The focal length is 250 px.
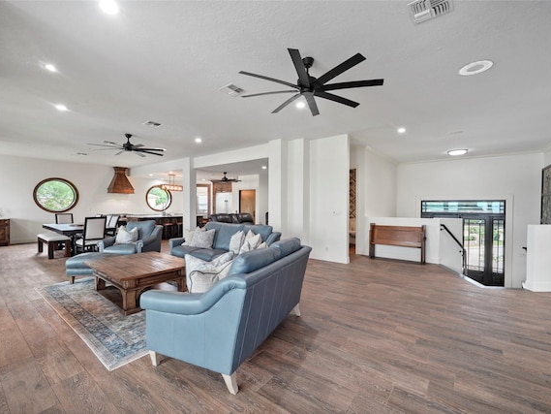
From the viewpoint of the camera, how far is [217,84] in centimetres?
323

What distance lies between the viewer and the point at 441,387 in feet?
6.10

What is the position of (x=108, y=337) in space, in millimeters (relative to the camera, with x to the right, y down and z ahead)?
(-1643, 1288, 2483)

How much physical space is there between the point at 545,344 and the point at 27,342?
4.93m

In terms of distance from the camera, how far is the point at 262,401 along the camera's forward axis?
67.5 inches

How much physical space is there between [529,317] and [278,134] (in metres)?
4.88

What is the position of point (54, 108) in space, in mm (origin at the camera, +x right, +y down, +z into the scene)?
(-3603, -1612, 4104)

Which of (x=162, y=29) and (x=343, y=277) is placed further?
(x=343, y=277)

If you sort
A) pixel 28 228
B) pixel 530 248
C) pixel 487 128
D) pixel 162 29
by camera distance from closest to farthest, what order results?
pixel 162 29
pixel 530 248
pixel 487 128
pixel 28 228

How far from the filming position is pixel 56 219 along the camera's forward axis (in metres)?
7.61

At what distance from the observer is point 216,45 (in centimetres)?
242

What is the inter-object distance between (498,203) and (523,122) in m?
3.87

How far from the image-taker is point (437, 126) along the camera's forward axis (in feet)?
15.9

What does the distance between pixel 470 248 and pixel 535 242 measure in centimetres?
439

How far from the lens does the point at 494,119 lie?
446 cm

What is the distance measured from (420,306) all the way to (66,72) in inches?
206

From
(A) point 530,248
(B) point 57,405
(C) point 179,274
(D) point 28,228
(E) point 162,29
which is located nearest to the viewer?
(B) point 57,405

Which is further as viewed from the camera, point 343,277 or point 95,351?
point 343,277

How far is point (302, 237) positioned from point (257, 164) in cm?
298

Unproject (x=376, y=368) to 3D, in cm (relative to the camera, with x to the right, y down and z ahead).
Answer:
(82, 132, 206)

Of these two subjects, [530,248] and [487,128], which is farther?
[487,128]

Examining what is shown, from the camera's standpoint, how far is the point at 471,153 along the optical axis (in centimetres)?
732

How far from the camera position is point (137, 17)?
2065mm
